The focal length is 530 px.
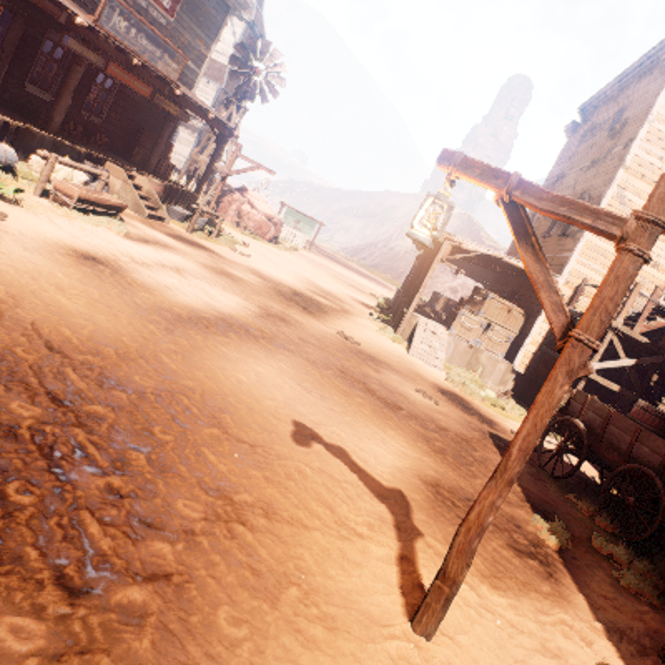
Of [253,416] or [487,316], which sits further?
[487,316]

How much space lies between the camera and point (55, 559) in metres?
2.97

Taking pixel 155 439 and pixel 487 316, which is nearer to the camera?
pixel 155 439

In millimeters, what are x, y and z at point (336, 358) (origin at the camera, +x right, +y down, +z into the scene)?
(130, 491, 10400)

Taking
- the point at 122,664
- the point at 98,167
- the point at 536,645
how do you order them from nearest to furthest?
the point at 122,664
the point at 536,645
the point at 98,167

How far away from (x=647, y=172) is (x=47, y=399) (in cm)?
1730

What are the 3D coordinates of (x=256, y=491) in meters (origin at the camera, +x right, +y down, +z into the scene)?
(-0.58, 1.28, 4.44)

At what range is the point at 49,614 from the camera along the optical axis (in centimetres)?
265

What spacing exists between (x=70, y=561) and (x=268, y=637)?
1119 millimetres

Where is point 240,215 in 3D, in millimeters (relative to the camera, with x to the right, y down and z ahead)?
(-4610, -6095, 28255)

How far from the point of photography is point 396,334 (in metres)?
16.7

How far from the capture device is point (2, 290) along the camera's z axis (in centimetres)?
602

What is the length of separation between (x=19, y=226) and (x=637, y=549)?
34.4 ft

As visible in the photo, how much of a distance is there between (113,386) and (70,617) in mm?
2669

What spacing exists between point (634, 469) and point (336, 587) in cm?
648

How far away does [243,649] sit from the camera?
2875 millimetres

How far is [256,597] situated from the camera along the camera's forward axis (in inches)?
129

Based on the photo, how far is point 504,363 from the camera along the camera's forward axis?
16.8 metres

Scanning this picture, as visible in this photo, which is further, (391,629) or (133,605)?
(391,629)

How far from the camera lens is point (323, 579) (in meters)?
3.71

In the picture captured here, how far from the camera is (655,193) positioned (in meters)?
3.04

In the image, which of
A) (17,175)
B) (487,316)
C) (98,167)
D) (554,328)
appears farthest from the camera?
(487,316)

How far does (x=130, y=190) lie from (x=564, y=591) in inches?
581
